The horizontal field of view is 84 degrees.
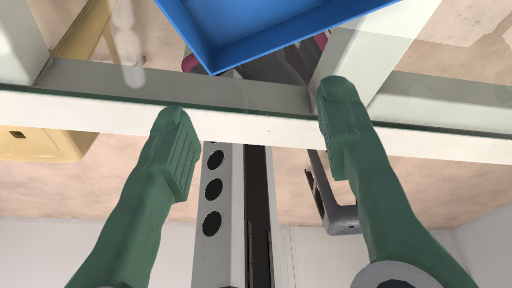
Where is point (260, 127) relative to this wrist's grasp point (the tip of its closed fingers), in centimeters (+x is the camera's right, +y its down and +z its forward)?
(0.5, -0.5, 14.1)

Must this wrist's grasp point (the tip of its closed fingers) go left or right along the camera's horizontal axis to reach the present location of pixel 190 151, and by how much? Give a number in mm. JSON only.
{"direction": "left", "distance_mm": 29}

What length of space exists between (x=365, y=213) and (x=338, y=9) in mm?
135

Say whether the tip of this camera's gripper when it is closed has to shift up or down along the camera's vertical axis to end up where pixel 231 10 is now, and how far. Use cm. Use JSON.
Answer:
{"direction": "up", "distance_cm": 7.2}

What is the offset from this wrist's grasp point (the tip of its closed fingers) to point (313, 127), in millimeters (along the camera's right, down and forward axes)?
(57, -5, 144)

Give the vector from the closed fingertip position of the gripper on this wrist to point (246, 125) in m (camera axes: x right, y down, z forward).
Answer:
(-0.009, -0.006, 0.137)

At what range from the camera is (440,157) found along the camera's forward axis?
1.093 ft

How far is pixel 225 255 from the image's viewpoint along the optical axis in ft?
1.785

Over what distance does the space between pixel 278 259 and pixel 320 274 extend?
2081 mm

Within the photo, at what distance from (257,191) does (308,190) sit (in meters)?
1.488

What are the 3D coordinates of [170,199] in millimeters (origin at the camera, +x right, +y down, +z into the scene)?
(-34, 22, 111)

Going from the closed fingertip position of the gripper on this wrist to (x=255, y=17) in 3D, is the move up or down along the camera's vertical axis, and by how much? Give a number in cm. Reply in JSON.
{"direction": "up", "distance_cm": 7.0}

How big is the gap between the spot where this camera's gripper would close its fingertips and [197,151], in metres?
0.032

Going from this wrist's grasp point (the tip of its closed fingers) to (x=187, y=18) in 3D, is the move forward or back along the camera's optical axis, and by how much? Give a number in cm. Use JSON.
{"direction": "forward", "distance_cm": 3.9}

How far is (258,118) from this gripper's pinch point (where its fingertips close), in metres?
0.131

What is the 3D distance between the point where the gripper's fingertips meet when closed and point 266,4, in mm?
85

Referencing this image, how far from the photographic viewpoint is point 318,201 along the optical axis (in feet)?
5.684

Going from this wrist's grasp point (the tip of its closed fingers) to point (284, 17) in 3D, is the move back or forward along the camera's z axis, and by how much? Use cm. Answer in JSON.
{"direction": "forward", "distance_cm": 4.7}

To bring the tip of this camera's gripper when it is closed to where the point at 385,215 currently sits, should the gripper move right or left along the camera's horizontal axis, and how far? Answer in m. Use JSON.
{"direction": "right", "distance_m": 0.032}

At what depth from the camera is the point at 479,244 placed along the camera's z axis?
2702 mm
